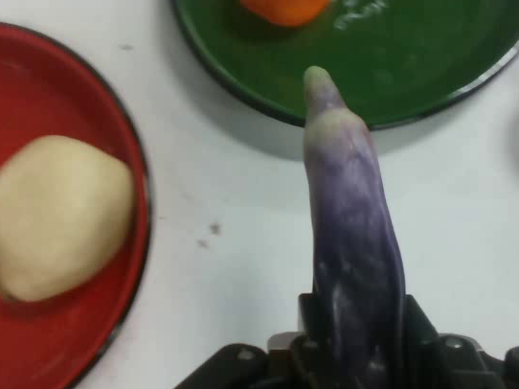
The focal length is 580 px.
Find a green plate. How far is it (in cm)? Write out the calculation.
Position in the image: (408, 69)
Edge pixels: (199, 60), (510, 60)
Size in the image = 510 - 199 = 311 px
Actual size: about 17.3 cm
Distance = focal length * actual size / size in the image = 580 * 17.3 / 311 = 32.3 cm
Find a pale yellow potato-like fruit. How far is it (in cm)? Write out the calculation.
Position in the image: (54, 217)
Edge pixels: (13, 300), (90, 145)
Size in the image = sqrt((90 - 13)^2 + (300 - 145)^2) = 173 px
Actual size: about 8.9 cm
Distance = focal length * actual size / size in the image = 580 * 8.9 / 173 = 29.8 cm
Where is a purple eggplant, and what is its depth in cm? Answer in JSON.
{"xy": [353, 228], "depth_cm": 16.0}
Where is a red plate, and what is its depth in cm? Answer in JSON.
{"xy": [24, 377], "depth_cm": 33.0}
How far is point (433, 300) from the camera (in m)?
0.330
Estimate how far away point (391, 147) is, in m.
0.344
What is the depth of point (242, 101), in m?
0.338
